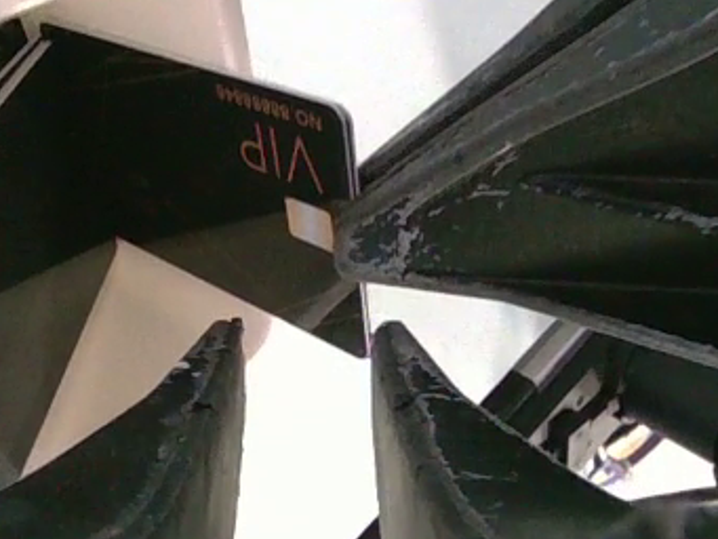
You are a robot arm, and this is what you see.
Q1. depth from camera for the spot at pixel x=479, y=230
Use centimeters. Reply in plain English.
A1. Estimated at 14.2 cm.

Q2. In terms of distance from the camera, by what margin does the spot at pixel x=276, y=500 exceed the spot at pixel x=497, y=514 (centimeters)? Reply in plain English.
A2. Depth difference is 25.1 cm.

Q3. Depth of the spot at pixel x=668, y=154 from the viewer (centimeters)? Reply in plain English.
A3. The depth is 12.9 cm.

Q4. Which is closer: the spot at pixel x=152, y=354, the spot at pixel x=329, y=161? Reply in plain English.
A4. Closer: the spot at pixel x=329, y=161

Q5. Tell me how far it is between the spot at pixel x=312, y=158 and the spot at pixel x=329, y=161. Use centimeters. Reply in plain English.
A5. I'd say 0.3 cm.

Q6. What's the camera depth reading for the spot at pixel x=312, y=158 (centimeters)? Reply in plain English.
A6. About 14.9 cm.

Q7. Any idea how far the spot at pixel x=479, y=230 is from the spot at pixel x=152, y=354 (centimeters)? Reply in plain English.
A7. Estimated: 7.6 cm.

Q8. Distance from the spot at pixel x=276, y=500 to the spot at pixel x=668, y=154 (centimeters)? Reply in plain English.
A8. I'd say 23.0 cm.

